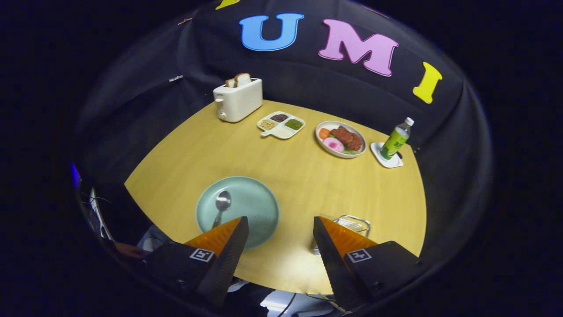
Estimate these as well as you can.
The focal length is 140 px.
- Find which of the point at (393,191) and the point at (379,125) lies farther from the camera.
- the point at (379,125)
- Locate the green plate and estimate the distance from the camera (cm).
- (257,204), 33.3 cm
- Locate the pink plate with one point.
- I don't see any pink plate in this image.
